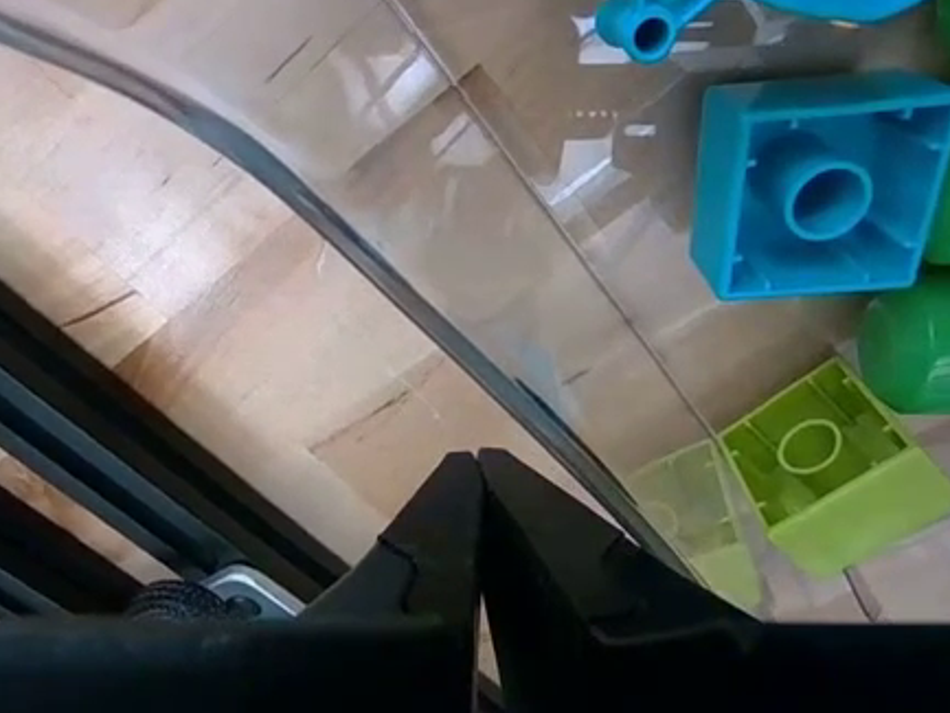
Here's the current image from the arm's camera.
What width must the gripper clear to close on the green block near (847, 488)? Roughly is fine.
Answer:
3 centimetres
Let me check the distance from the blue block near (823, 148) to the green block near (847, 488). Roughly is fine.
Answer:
7 centimetres
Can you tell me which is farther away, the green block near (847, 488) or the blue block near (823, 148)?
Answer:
the green block
